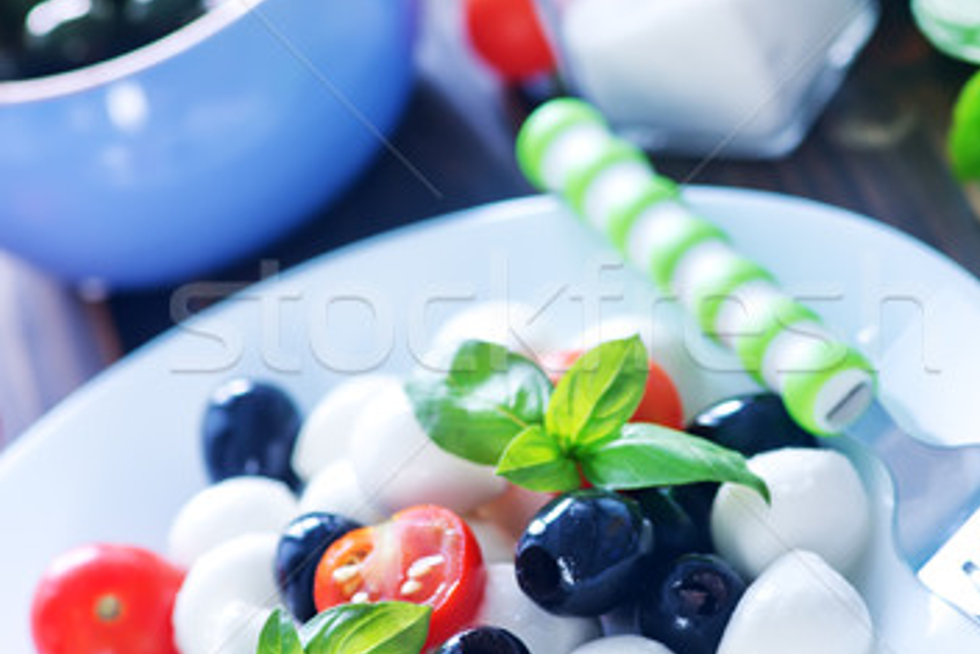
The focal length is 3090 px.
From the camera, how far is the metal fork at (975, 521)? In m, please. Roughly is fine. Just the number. 0.40
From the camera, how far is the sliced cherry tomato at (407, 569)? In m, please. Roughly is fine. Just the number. 0.41
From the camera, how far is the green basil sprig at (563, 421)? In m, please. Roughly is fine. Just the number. 0.41
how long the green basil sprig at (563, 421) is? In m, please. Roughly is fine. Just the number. 0.05
